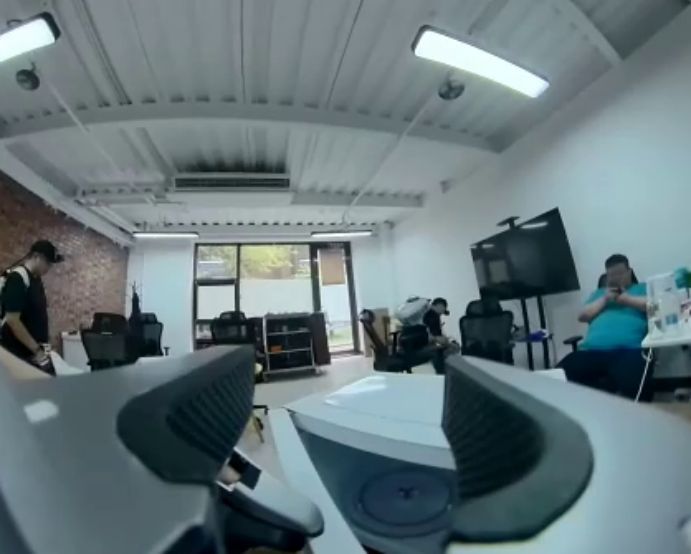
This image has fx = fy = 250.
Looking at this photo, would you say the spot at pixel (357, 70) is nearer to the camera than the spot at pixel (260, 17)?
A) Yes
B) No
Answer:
B
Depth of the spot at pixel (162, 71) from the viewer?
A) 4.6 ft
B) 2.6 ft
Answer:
A
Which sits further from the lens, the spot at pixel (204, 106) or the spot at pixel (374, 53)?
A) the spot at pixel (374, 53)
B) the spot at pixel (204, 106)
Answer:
B
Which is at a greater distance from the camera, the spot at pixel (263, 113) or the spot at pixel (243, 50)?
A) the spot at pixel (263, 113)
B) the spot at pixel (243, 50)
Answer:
A
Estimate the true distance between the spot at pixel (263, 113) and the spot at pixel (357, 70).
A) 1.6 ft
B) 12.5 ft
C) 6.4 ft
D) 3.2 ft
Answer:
D
